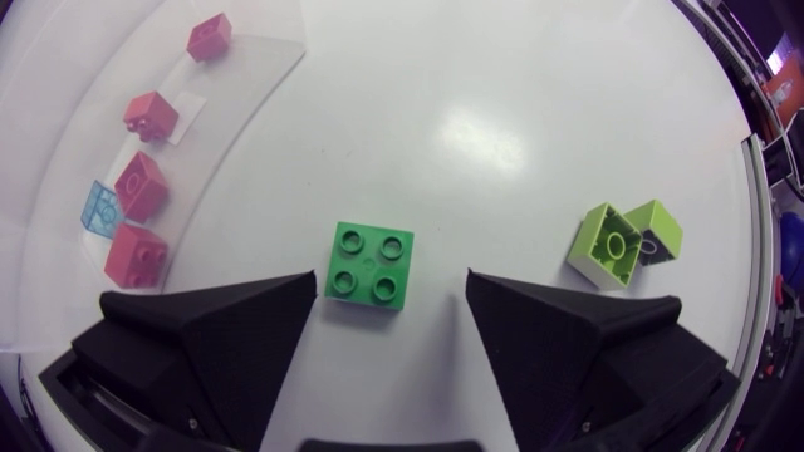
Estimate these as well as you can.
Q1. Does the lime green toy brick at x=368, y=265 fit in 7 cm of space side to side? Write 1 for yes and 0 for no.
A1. 1

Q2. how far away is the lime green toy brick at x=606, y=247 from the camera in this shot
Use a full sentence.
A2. Seen from the camera, the lime green toy brick at x=606, y=247 lies at a depth of 10.6 cm.

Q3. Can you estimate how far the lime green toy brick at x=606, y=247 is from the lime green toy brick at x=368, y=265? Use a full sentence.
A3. The lime green toy brick at x=368, y=265 and the lime green toy brick at x=606, y=247 sit about 11.1 cm from each other.

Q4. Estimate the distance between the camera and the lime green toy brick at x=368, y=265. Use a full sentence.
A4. By my estimate, the lime green toy brick at x=368, y=265 is 10.9 cm from the camera.

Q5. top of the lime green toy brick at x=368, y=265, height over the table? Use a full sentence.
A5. Measured up from the table, the highest point of the lime green toy brick at x=368, y=265 is at 2.3 cm.

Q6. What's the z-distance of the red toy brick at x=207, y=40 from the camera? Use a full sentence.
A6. The distance between the camera and the red toy brick at x=207, y=40 comes out to 9.1 cm.

